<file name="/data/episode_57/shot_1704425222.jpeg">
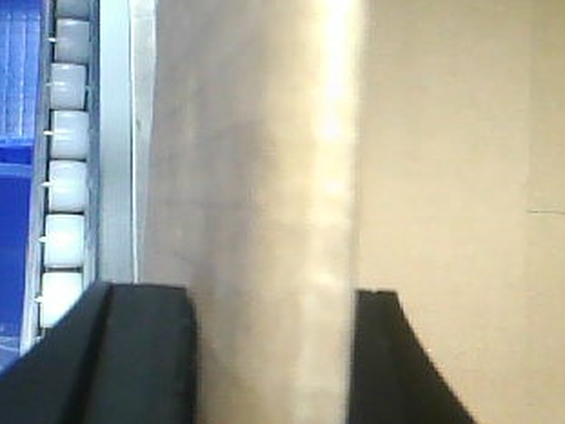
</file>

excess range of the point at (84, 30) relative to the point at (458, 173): 9.2 in.
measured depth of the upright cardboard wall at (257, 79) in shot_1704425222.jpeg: 3.6 in.
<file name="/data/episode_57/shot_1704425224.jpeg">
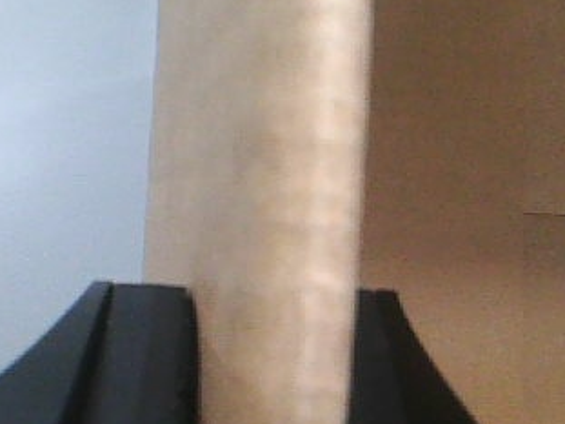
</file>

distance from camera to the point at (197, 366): 3.9 in.
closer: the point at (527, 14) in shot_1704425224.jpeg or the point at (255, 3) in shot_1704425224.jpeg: The point at (255, 3) in shot_1704425224.jpeg.
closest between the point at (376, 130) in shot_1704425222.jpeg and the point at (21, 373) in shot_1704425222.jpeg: The point at (21, 373) in shot_1704425222.jpeg.
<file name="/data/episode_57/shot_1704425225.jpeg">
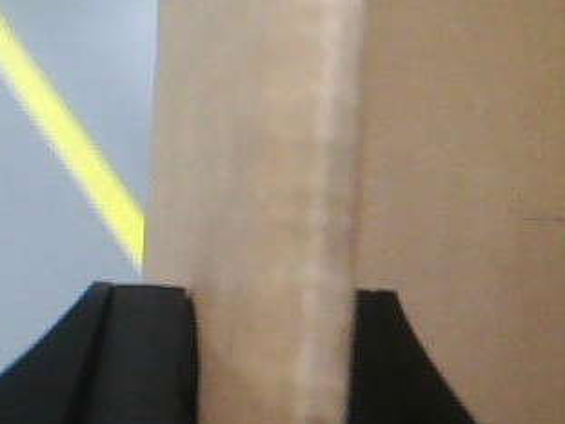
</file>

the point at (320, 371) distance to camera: 3.3 in.
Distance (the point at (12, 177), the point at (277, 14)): 52.0 in.
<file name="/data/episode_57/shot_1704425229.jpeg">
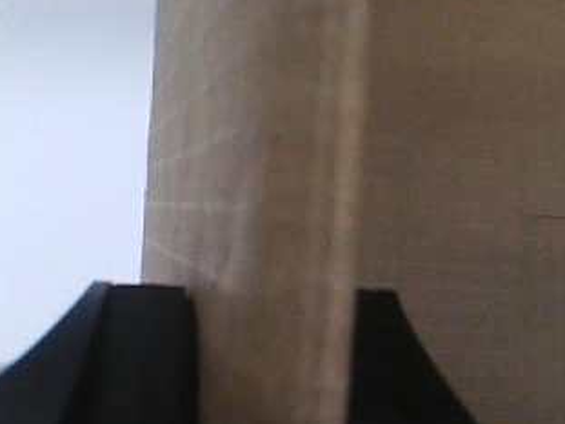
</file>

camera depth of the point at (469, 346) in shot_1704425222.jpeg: 13.5 in.
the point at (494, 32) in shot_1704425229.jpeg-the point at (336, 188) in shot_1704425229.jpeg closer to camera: The point at (336, 188) in shot_1704425229.jpeg.
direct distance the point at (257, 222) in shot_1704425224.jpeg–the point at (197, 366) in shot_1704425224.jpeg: 0.9 in.
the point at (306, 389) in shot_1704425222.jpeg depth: 3.3 in.
